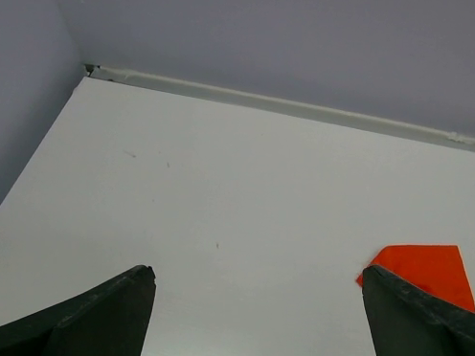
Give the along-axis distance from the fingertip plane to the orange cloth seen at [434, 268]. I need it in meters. 0.173 m or so.
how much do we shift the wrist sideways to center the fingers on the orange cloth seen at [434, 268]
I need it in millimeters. I'd say 206 mm right.
